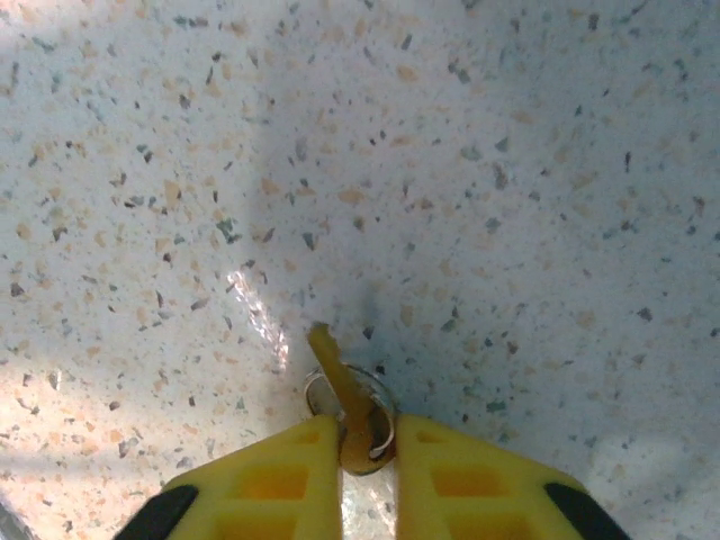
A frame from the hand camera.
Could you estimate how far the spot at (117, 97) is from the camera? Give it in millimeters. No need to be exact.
91 millimetres or so.
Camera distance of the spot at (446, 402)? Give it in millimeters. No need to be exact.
The spot at (446, 402) sits about 93 millimetres away.
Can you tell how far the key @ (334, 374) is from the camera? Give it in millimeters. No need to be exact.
92 millimetres from the camera.
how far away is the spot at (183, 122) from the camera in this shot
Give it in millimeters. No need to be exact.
About 90 millimetres.
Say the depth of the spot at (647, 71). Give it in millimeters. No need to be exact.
About 81 millimetres.
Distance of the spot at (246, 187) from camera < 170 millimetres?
yep
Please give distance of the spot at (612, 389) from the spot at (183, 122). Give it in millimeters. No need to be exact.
Around 104 millimetres, point to point.
